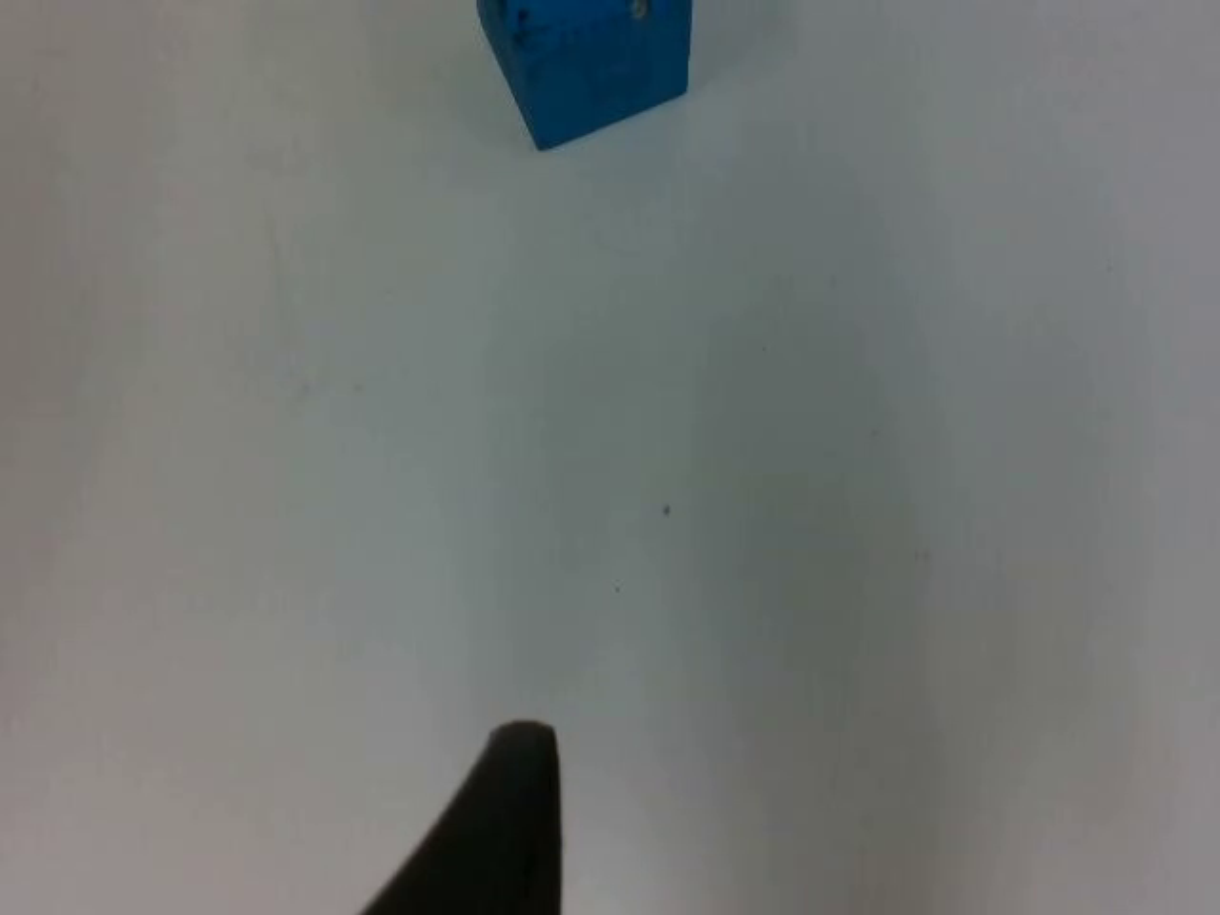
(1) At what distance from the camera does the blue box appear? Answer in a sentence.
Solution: The distance between the lens and the blue box is 32.4 centimetres.
